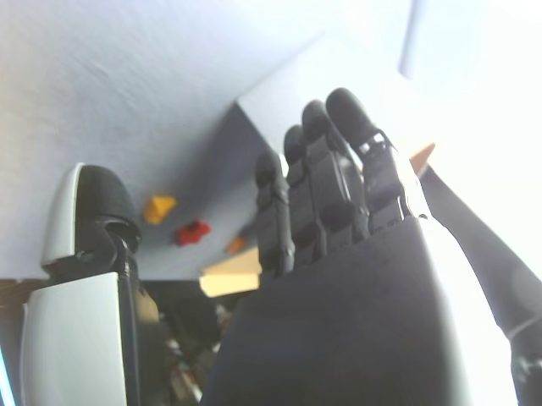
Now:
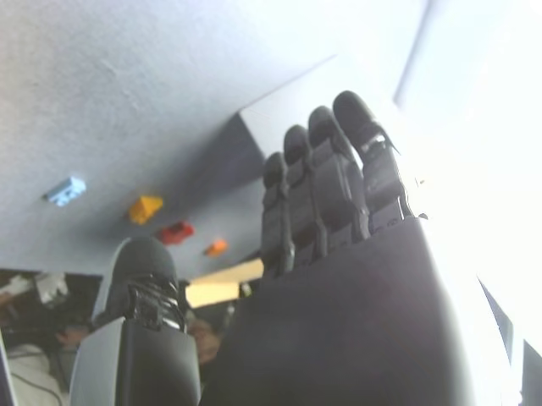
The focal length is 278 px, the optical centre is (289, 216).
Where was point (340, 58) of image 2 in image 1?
[334, 34]
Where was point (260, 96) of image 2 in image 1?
[255, 82]
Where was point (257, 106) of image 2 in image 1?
[254, 93]
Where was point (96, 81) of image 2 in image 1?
[90, 83]
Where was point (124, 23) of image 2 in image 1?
[107, 21]
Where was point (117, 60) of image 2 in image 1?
[107, 60]
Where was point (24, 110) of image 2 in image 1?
[26, 119]
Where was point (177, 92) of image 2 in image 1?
[171, 87]
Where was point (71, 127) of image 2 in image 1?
[74, 132]
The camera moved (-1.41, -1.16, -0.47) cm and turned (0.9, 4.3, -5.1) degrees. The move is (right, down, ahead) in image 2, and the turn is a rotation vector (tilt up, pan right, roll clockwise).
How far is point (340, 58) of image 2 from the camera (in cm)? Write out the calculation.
In image 1: (334, 34)
Lens distortion: small
Corrected for the turn = (334, 34) rotated by (-0.9, -4.3, 5.1) degrees = (328, 46)
Parallax in x = 328 - 340 = -12 px
Pixels from centre = 328 - 289 = 39 px
Depth = (focal length * move right - pixels from centre * move ahead) / parallax = (278 * (-1.41) - 39 * (-0.47)) / (-12) = (-391.98 - (-18.33)) / (-12) = -373.65 / (-12) = 31.1 cm
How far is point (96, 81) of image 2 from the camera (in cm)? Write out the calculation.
In image 1: (90, 83)
Lens distortion: small
Corrected for the turn = (90, 83) rotated by (-0.9, -4.3, 5.1) degrees = (72, 62)
Parallax in x = 72 - 96 = -24 px
Pixels from centre = 72 - 289 = -217 px
Depth = (focal length * move right - pixels from centre * move ahead) / parallax = (278 * (-1.41) - (-217) * (-0.47)) / (-24) = (-391.98 - 101.99) / (-24) = -493.97 / (-24) = 20.6 cm
